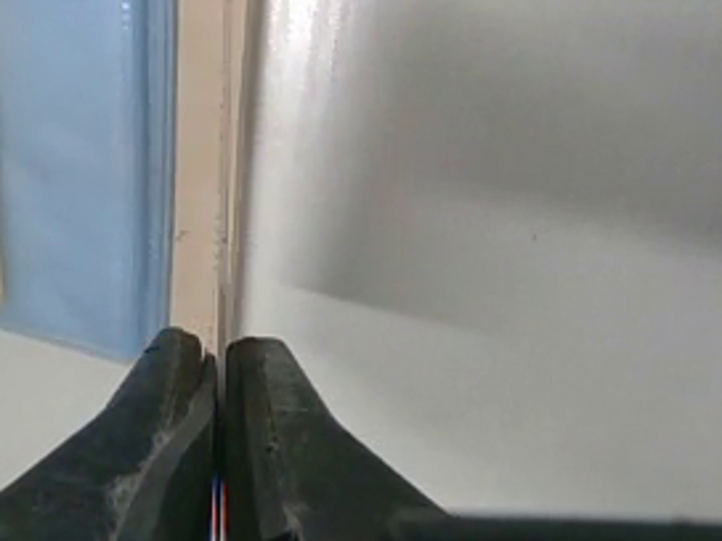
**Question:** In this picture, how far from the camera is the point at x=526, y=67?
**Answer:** The camera is 18.1 cm from the point at x=526, y=67.

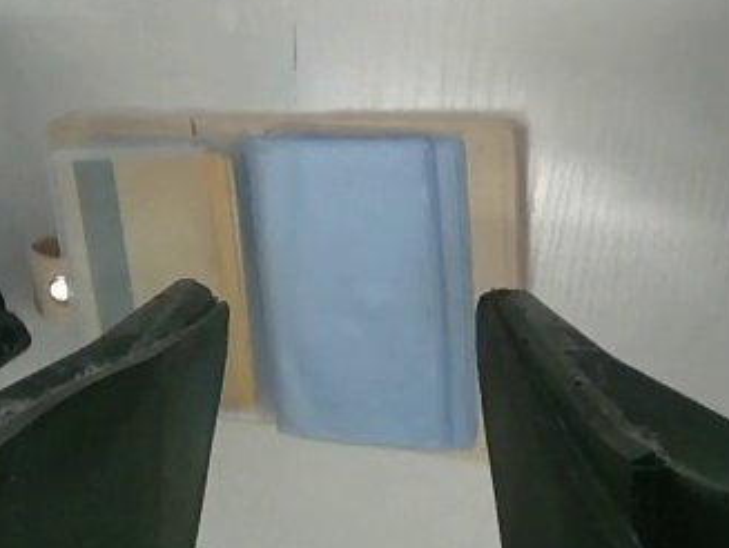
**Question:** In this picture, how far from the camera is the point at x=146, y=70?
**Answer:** The camera is 27.6 cm from the point at x=146, y=70.

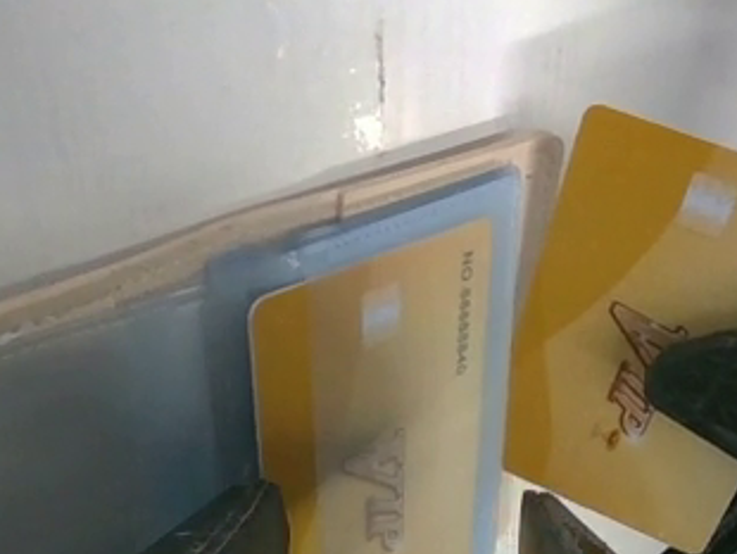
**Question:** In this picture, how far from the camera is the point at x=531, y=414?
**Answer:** The camera is 19.7 cm from the point at x=531, y=414.

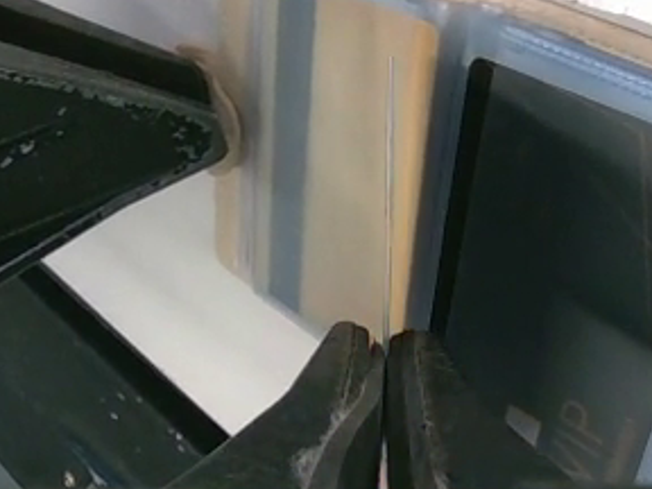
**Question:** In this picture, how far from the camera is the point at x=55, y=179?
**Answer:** The camera is 20.6 cm from the point at x=55, y=179.

